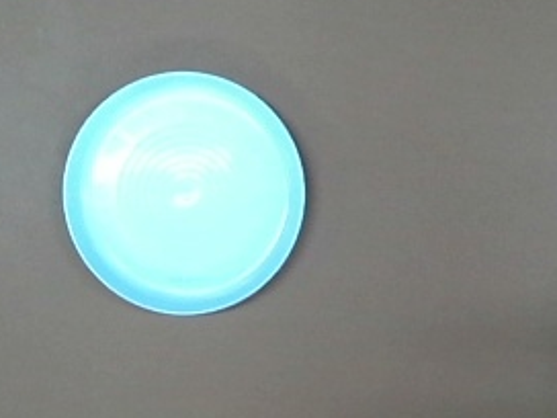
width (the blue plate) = 18 centimetres
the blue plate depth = 62 centimetres
